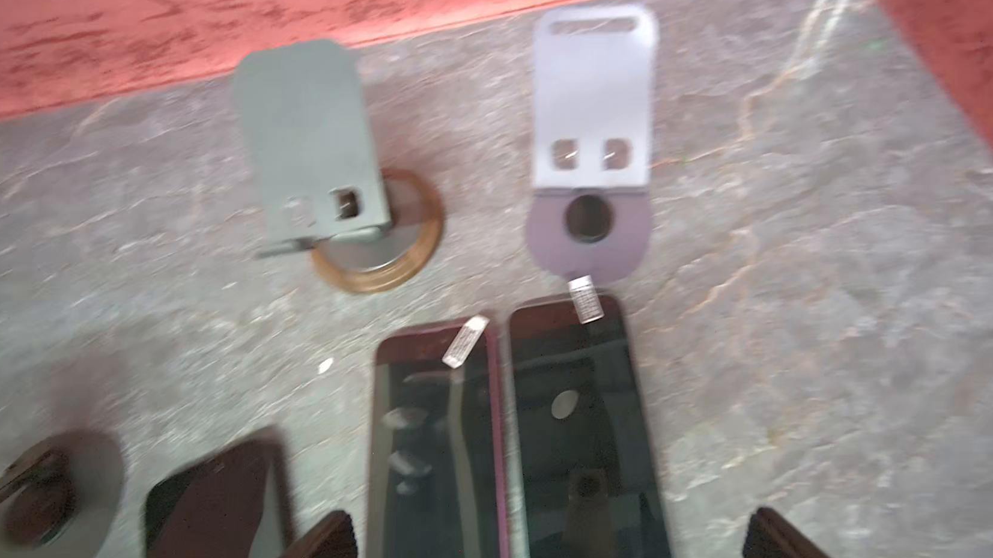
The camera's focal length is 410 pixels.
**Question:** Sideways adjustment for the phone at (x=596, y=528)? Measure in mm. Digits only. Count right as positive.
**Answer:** 27

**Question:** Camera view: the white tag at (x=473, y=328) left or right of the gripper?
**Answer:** left

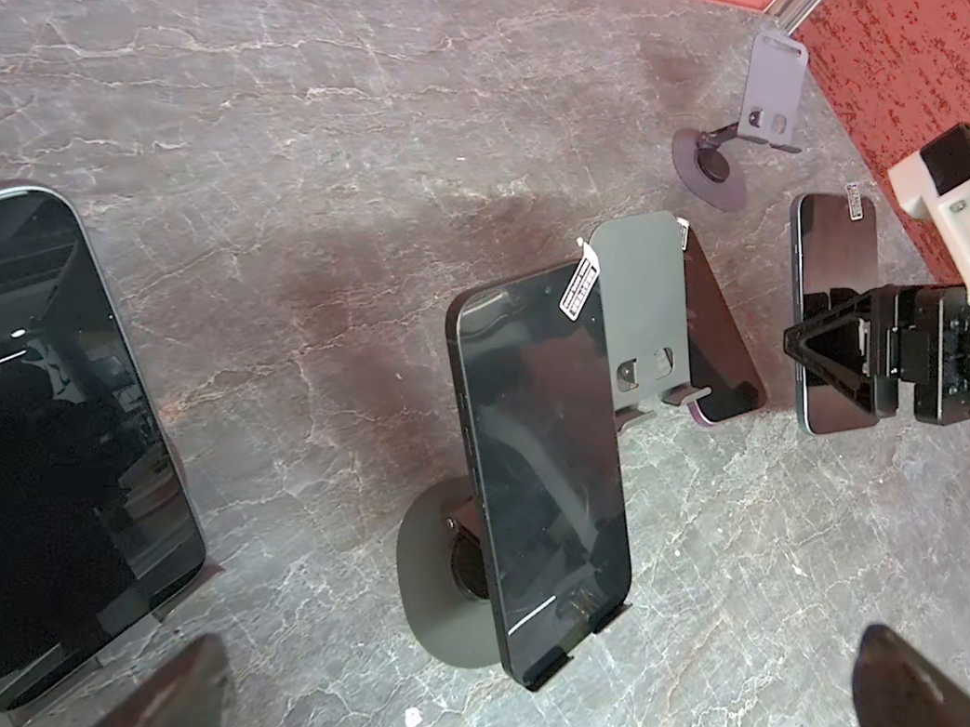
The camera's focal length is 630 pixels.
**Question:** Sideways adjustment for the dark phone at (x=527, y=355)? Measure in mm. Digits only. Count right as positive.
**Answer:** -3

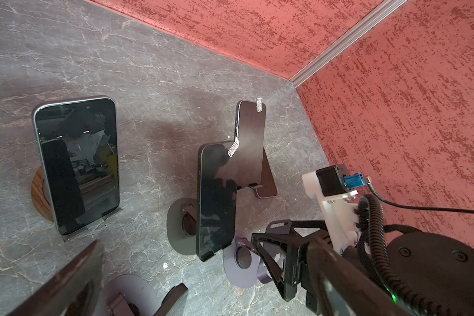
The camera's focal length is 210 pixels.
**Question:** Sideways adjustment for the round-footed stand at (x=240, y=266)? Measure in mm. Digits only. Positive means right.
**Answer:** 61

